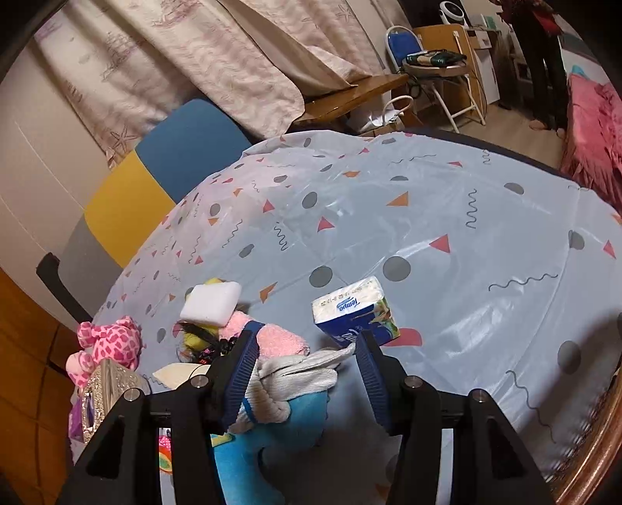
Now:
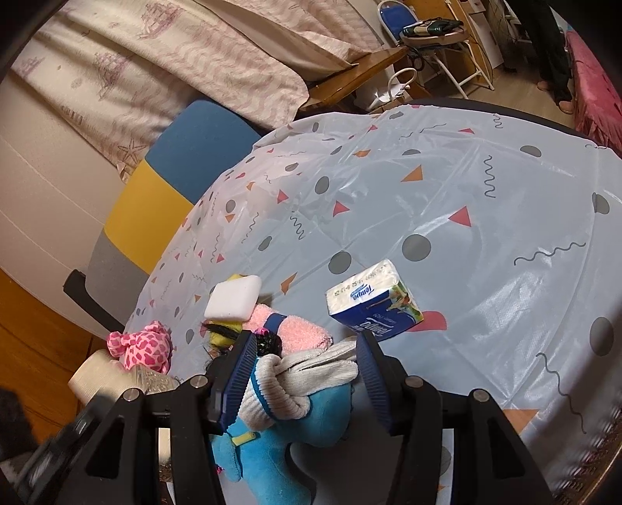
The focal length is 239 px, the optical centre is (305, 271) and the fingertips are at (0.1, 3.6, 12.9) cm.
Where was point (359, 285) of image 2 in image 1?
[346, 298]
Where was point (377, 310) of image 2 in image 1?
[360, 323]
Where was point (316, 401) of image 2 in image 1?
[295, 406]
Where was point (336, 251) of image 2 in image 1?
[318, 265]
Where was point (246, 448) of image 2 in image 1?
[220, 450]
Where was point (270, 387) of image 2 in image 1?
[256, 390]
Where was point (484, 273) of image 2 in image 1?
[459, 297]
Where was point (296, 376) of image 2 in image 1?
[279, 381]
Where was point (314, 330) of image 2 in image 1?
[293, 338]
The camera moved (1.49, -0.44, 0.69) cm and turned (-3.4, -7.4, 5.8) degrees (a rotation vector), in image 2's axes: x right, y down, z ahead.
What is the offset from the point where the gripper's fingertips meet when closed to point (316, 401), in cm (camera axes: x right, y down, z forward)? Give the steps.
Same point in image 1: (295, 406)
Lens distortion: significant, but it mostly cancels in the depth
Corrected for the turn = (295, 406) rotated by (3.4, 7.4, -5.8) degrees = (338, 387)
Disparity in x = 338 - 316 = 22 px
Pixels from centre = 338 - 305 = 33 px
Depth = (focal length * move right - pixels from centre * move ahead) / disparity = (239 * 1.49 - 33 * 0.69) / 22 = (356.11 - 22.77) / 22 = 333.34 / 22 = 15.2 cm
Right of the camera ~ 0.8 cm
Down from the camera ~ 9.3 cm
From the fingertips = (right, down, depth) - fingertips = (0.8, 9.3, 15.2) - (0.1, 3.6, 12.9) = (0.7, 5.7, 2.3) cm
Is that point where the fingertips would close? no
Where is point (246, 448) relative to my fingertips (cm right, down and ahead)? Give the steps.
Same point in image 1: (220, 450)
Lens distortion: too large to triangulate
Depth by eye ~ 16.1 cm
Right of the camera ~ -5.1 cm
Down from the camera ~ 15.4 cm
From the fingertips = (right, down, depth) - fingertips = (-5.1, 15.4, 16.1) - (0.1, 3.6, 12.9) = (-5.2, 11.8, 3.2) cm
Is that point where the fingertips would close? no
